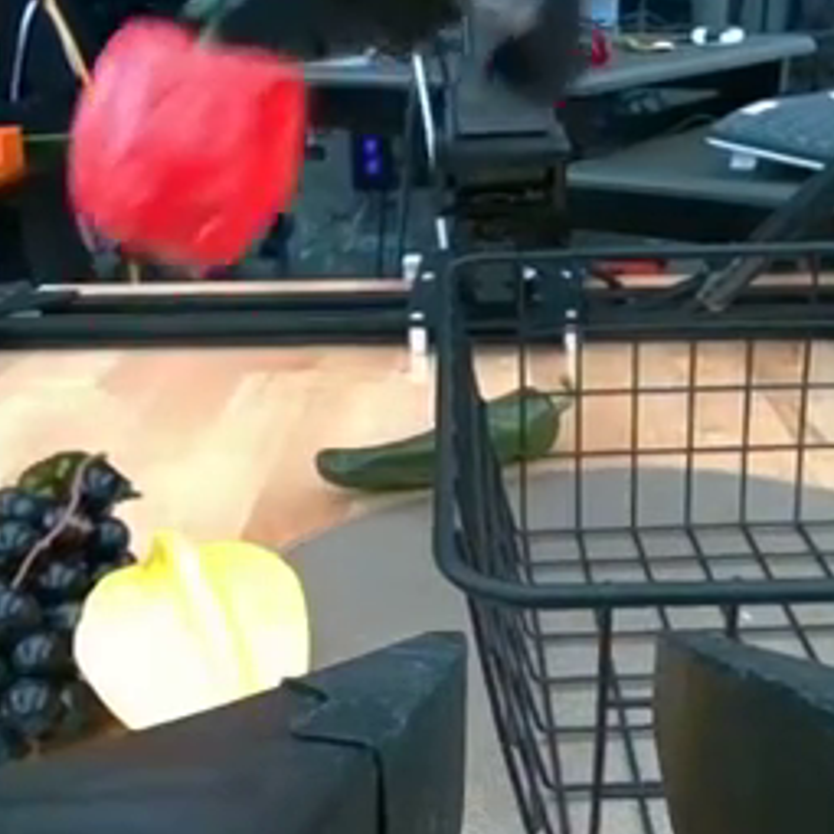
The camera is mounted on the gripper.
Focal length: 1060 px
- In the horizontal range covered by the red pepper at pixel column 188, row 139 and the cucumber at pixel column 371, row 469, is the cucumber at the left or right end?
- right
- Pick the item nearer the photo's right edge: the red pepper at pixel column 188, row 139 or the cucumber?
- the cucumber
